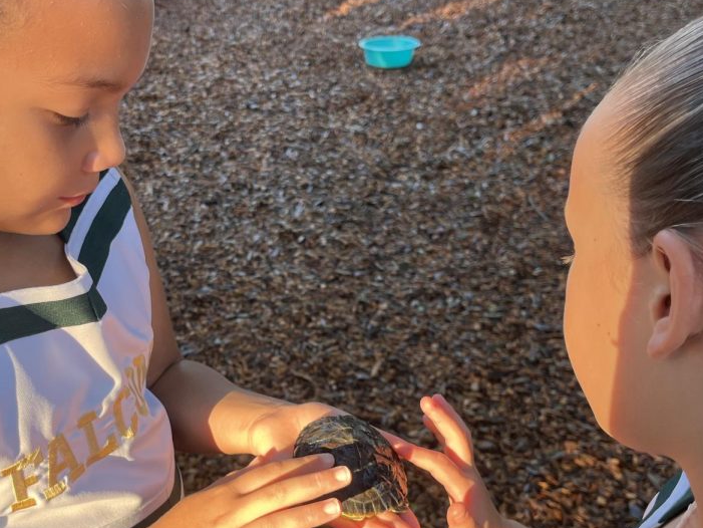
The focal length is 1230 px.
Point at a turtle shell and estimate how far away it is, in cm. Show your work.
Position in the image: (360, 461)
Endpoints: (318, 418), (401, 511)
Size in the image = √((401 - 318)² + (511 - 418)²) = 125 px
True size ≈ 7.7 cm
Depth = focal length × true size / size in the image = 1230 × 7.7 / 125 = 75.8 cm
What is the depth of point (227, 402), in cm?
80.9
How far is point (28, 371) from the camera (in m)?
0.626
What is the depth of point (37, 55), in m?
0.572
